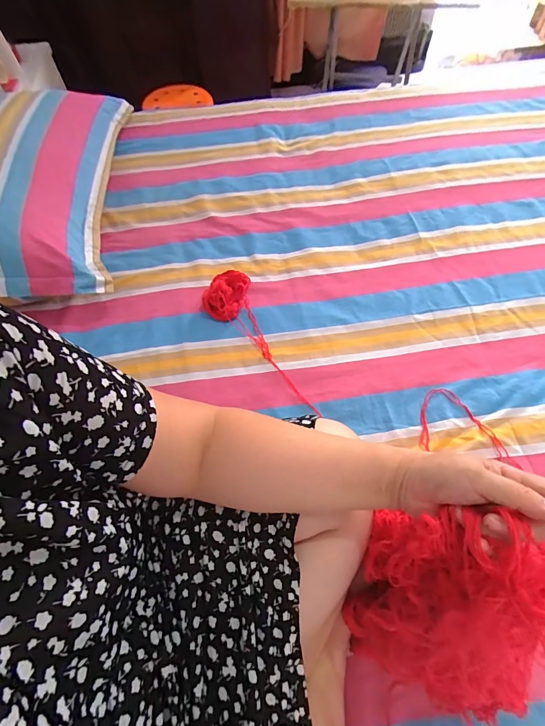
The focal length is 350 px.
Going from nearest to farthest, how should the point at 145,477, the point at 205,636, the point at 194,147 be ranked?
the point at 145,477, the point at 205,636, the point at 194,147

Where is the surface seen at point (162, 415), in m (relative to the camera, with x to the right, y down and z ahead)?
(-0.098, 0.047, 0.311)

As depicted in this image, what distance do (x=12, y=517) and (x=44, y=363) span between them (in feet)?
0.307

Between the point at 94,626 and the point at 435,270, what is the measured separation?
74.2 cm

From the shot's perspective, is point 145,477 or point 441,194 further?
point 441,194

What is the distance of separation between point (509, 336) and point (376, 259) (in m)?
0.286

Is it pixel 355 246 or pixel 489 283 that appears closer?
pixel 489 283

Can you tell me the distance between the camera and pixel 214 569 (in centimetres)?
35.7

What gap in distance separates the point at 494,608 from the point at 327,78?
2.150 meters

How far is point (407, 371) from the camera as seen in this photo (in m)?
0.600

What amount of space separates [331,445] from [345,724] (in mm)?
348

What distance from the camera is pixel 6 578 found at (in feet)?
0.679

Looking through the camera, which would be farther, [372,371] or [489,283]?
[489,283]

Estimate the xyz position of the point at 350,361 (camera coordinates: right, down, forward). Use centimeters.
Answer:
(13.7, -0.3, 61.7)

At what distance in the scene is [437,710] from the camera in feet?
1.329

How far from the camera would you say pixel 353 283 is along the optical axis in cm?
69.9

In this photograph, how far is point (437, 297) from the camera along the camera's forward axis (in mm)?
660

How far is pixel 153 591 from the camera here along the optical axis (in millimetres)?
347

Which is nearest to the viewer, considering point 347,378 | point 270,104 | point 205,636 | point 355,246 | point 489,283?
point 205,636

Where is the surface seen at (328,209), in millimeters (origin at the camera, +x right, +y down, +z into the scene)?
(129, -353, 809)

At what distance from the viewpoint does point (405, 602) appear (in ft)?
1.146

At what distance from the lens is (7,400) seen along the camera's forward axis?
0.198 metres

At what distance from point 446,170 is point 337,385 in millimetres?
626
